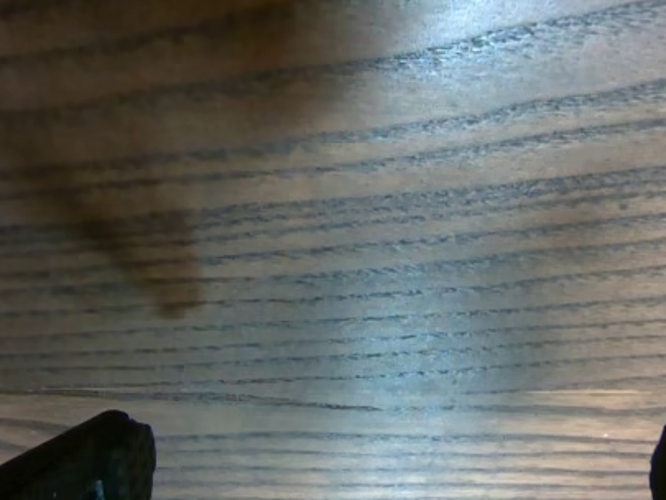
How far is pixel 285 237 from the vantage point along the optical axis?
108 millimetres

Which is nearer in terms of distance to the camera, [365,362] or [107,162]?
[107,162]

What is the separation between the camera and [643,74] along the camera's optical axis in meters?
0.093

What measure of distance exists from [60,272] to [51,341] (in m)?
0.017

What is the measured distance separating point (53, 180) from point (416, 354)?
81mm

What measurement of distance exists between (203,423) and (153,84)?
0.077 m

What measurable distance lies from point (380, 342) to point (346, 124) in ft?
0.162

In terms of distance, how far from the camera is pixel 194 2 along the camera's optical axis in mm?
90

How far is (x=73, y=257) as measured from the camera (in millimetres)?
110

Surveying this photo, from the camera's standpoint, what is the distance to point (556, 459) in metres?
0.137

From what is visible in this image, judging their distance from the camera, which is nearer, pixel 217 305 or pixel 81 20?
pixel 81 20

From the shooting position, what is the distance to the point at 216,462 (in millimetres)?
136

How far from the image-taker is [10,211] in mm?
106

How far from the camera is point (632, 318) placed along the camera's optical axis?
117mm

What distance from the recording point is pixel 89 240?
0.109m

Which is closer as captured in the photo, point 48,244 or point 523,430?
point 48,244

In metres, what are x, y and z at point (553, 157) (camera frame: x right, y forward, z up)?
(0.043, 0.100, 0.018)

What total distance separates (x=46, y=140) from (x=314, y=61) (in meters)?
0.049

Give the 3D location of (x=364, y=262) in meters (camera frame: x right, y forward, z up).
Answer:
(0.007, 0.110, -0.003)

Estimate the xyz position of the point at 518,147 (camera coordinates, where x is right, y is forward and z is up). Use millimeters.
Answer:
(36, 99, 20)

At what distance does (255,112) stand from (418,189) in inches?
1.31
